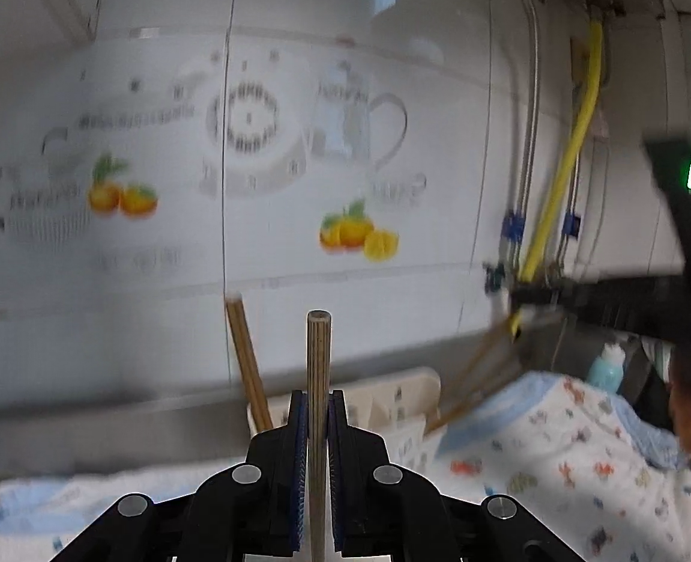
[request] Find out if the spot at pixel <88, 54> is farther than 43 cm from the camera
Yes or no?
[reply] no
[request] checking depth order, the spot at pixel <528, 545> or the spot at pixel <346, 20> nearer the camera?
[reply] the spot at pixel <528, 545>
[request] I'd like to know the distance between the spot at pixel <239, 223> and the spot at pixel <528, 545>.
[reply] approximately 33.4 cm
[request] Give the depth of the spot at pixel <59, 443> relative to the camera.
[reply] approximately 27.9 cm
[request] Of the spot at pixel <535, 486> and the spot at pixel <546, 214>, which has the smaller depth?
[reply] the spot at pixel <535, 486>
[request] How far away from the viewer does the spot at pixel <239, 223> sit?
[reply] approximately 33.8 cm
[request] Find the distance between the spot at pixel <535, 486> and the spot at pixel <88, 54>.
[reply] approximately 67.9 cm
